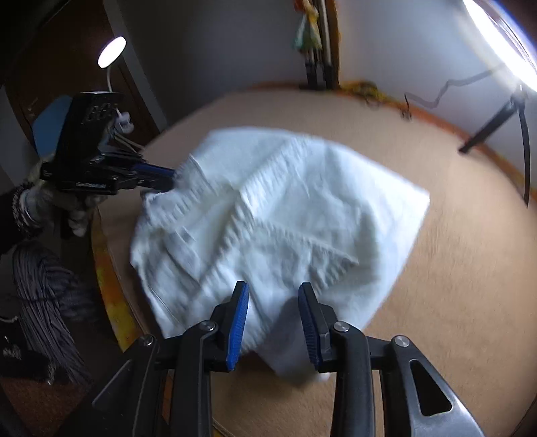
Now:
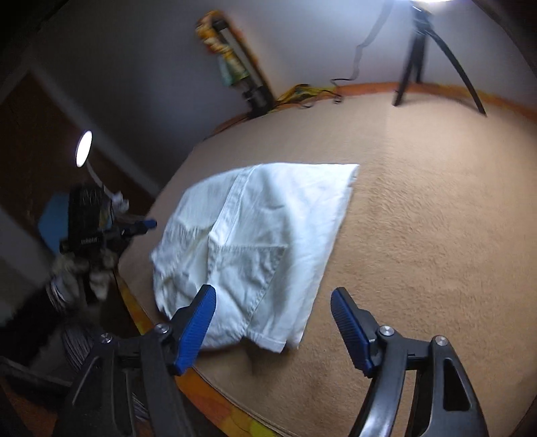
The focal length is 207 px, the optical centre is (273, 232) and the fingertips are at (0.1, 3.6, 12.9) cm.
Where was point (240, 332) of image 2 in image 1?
[248, 344]
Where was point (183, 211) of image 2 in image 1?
[205, 152]
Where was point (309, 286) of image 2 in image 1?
[369, 319]
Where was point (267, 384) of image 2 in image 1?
[262, 413]
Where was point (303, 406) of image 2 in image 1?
out of view
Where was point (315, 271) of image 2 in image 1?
[380, 303]
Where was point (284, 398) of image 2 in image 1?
[280, 431]
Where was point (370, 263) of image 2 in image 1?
[415, 307]
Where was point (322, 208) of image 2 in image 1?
[404, 229]
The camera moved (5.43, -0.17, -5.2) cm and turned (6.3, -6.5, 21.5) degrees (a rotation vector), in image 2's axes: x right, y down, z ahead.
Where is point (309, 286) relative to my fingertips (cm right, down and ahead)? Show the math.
In image 1: (369, 319)
Lens distortion: too large to triangulate
Depth by eye ≈ 15.8 cm
Right of the camera ≈ 2.9 cm
Down from the camera ≈ 4.2 cm
Offset = (right, down, depth) - fingertips = (2.9, 4.2, 15.8) - (0.1, 3.6, 12.9) = (2.8, 0.6, 2.9) cm
Would closing now pinch that exact spot? no
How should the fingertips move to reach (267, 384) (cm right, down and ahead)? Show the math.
In image 1: (262, 413)
Lens distortion: too large to triangulate
Depth by eye ≈ 13.4 cm
Right of the camera ≈ -0.4 cm
Down from the camera ≈ 12.2 cm
Offset = (right, down, depth) - fingertips = (-0.4, 12.2, 13.4) - (0.1, 3.6, 12.9) = (-0.5, 8.6, 0.5) cm
Would closing now pinch that exact spot? no
